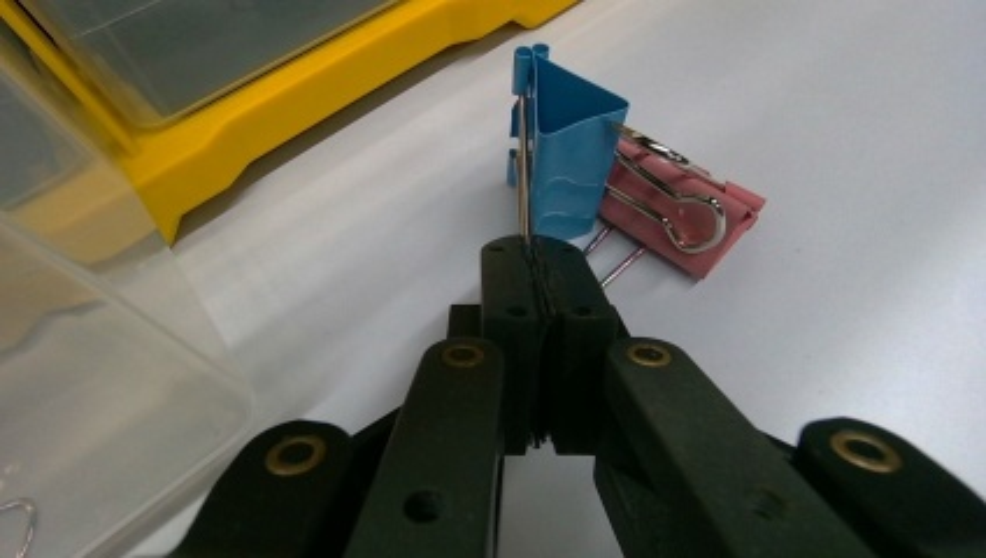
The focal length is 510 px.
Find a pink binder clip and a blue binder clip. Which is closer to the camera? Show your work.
Pink binder clip: at (684, 210), depth ≈ 11.6 cm
Blue binder clip: at (570, 149), depth ≈ 9.4 cm
Compare the depths: 9.4 < 11.6
Closer to the camera: blue binder clip
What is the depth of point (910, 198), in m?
0.129
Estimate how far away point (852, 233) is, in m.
0.125
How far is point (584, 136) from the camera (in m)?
0.092
